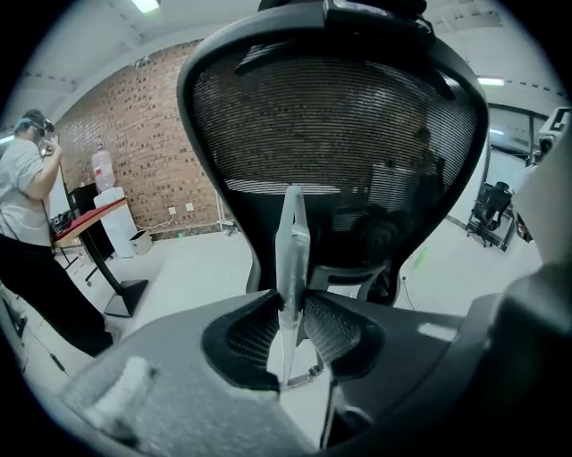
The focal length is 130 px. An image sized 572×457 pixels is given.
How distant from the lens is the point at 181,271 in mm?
1005

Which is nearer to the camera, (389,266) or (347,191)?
(347,191)

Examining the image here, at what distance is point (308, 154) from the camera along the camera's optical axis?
17.0 cm

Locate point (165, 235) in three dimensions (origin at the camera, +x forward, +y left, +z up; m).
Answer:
(1.430, 1.631, -0.122)

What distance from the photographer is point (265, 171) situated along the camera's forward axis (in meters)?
0.188

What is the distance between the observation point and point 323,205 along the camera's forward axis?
0.703ft

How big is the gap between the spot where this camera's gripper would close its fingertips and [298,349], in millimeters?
722

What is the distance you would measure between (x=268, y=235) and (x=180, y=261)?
139.7cm

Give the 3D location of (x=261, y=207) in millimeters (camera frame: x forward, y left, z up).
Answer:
(225, 46, 32)

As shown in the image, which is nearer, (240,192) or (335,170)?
(335,170)

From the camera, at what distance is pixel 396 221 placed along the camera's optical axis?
0.220 meters

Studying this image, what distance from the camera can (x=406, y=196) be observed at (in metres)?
0.188

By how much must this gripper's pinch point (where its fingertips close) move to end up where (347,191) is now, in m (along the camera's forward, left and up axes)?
(0.086, -0.083, 0.107)

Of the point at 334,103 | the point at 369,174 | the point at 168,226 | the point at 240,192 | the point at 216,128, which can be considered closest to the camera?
the point at 334,103

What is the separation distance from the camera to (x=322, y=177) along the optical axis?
186 millimetres

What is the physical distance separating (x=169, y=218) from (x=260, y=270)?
177.4cm

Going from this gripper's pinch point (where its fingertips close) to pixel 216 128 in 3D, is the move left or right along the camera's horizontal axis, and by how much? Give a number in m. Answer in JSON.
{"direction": "left", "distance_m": 0.108}

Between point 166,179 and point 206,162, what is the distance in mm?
1669

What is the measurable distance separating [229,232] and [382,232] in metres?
1.493

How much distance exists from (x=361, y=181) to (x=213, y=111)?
0.233 metres

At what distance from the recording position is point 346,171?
177 millimetres

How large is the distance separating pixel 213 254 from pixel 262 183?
1.295m

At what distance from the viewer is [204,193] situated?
137.6 centimetres

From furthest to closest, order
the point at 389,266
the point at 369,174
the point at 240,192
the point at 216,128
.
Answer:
the point at 389,266 → the point at 240,192 → the point at 369,174 → the point at 216,128

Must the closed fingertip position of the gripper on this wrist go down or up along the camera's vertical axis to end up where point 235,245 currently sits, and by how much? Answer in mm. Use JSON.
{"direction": "down", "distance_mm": 156}

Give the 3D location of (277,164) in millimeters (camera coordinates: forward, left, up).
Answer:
(181, 15, 87)

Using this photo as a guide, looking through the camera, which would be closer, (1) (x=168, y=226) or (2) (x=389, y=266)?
(2) (x=389, y=266)
